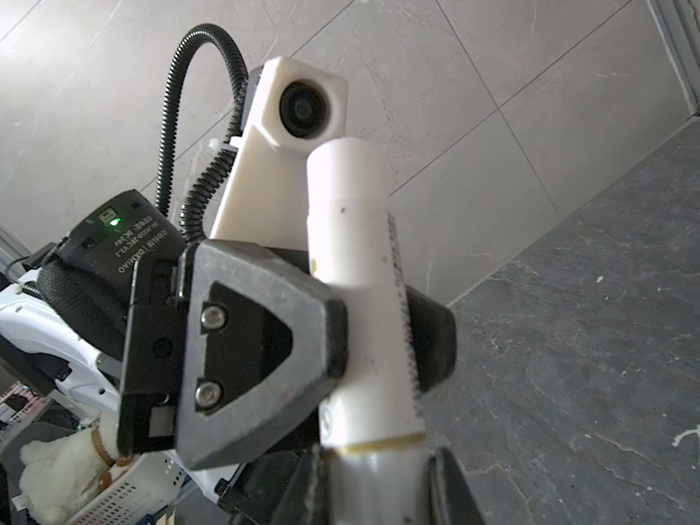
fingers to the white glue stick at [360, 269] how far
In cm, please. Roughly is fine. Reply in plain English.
The white glue stick at [360, 269] lies roughly 4 cm from the fingertips.

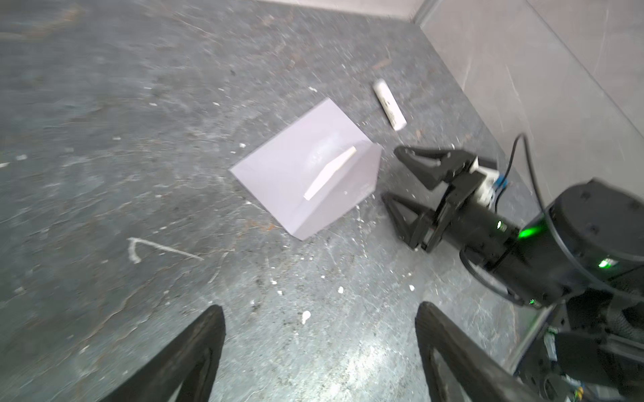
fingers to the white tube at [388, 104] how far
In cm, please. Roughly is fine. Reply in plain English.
The white tube at [388, 104] lies roughly 42 cm from the fingertips.

